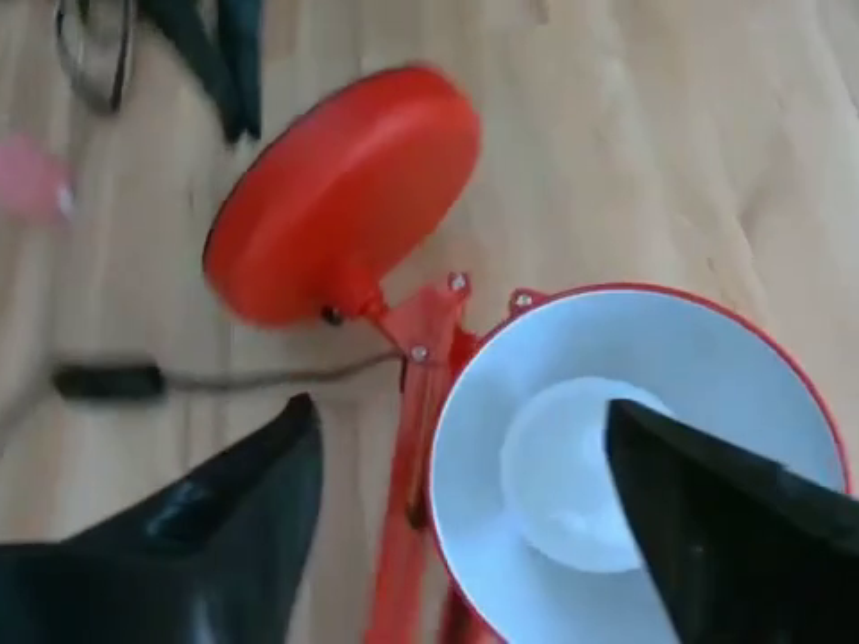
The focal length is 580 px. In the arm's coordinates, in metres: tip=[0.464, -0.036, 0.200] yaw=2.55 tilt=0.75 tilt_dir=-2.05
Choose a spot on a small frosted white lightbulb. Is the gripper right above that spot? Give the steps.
Small frosted white lightbulb: pixel (577, 469)
Going straight down, the gripper lands at: (471, 479)
Gap right in the image ≈ 0.035 m
Gap up in the image ≈ 0.003 m
Image right, in the arm's axes = (cos(yaw), sin(yaw)) = (cos(2.55), sin(2.55)) = (-0.830, 0.558)
Image up, in the arm's axes = (-sin(yaw), cos(yaw)) = (-0.558, -0.830)
Move = gap right × image right + gap up × image up = 0.035 × (-0.830, 0.558) + 0.003 × (-0.558, -0.830) = (-0.031, 0.017) m
Target = tip + move = (0.464, -0.036) + (-0.031, 0.017) = (0.433, -0.019) m
Length of the move = √((-0.031)² + 0.017²) = 0.035 m
Lined up (within 0.02 m)? 0.035 ≥ 0.02, so no
